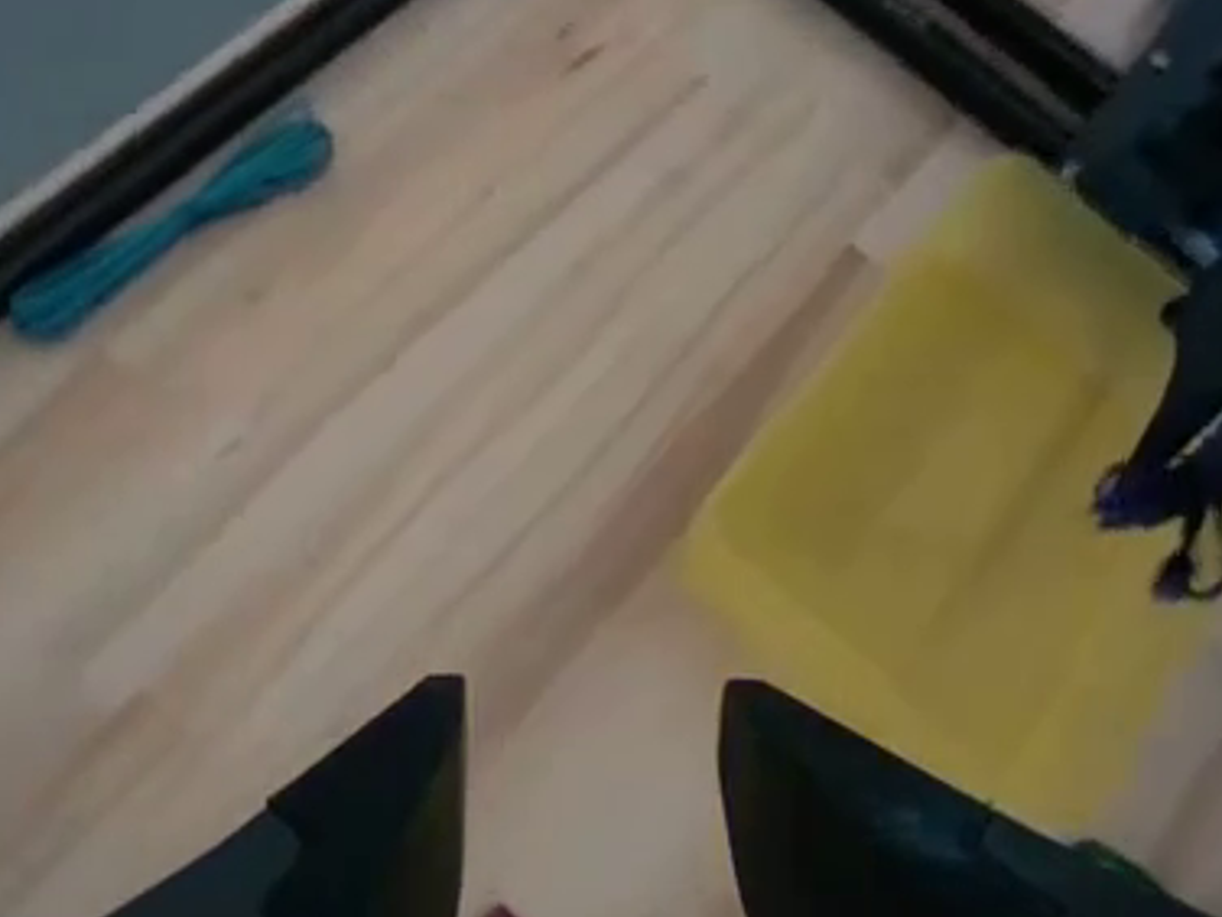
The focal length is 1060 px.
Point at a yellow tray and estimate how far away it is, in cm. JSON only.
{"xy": [901, 560], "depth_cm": 47.8}
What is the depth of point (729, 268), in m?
0.510
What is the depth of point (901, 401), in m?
0.504
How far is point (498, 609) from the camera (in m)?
0.441
